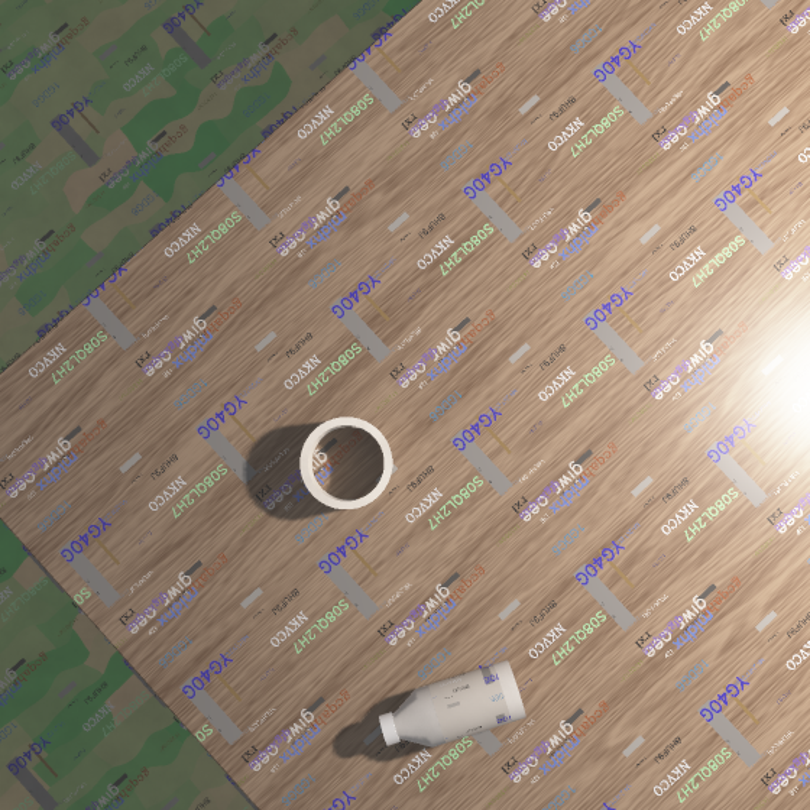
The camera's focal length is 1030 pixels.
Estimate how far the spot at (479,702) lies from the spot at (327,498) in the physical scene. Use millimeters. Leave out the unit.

248

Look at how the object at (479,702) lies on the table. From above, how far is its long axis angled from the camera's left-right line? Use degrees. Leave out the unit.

17

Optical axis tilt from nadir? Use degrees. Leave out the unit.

3

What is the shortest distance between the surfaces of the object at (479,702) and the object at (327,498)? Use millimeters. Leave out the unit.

191

